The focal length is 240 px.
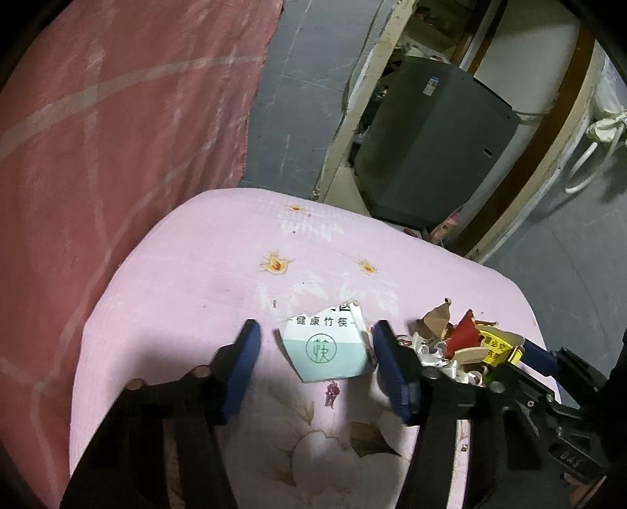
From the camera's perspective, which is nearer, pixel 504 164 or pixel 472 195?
pixel 504 164

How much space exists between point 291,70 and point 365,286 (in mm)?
474

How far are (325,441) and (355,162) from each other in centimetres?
149.5

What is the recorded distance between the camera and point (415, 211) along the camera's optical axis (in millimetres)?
1117

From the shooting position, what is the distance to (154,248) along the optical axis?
12.6cm

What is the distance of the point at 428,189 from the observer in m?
1.005

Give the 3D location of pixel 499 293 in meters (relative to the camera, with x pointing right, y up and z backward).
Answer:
(0.225, -0.036, -0.229)

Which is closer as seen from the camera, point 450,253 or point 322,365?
point 322,365

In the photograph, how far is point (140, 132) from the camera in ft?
0.345

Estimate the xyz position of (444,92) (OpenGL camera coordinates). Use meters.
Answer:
(0.493, 0.651, -0.641)

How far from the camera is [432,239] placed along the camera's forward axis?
116.1 centimetres

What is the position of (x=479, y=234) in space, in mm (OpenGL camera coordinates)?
(678, 122, -822)

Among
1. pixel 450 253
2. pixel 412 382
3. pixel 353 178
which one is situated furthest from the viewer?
pixel 353 178

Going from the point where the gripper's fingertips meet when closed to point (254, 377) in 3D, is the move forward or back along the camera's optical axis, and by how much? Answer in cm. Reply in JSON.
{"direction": "back", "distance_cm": 3.3}

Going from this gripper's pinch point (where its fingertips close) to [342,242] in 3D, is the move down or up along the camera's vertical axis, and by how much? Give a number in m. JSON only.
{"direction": "up", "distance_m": 0.050}

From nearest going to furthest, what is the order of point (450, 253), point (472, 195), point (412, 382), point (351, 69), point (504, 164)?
point (412, 382)
point (450, 253)
point (351, 69)
point (504, 164)
point (472, 195)

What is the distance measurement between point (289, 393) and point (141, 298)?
0.296 ft

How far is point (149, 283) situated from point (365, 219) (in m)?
0.180

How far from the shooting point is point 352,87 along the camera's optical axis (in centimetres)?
41.3

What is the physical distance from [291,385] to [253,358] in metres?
0.022

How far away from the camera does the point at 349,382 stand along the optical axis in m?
0.113

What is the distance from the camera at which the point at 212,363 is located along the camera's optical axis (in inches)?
3.14

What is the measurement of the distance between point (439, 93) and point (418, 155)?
0.295 meters

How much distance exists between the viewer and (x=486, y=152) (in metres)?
0.831

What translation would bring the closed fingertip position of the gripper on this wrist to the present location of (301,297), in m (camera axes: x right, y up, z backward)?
(-0.008, 0.016, -0.004)

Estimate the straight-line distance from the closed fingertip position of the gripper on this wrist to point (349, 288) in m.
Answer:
0.037
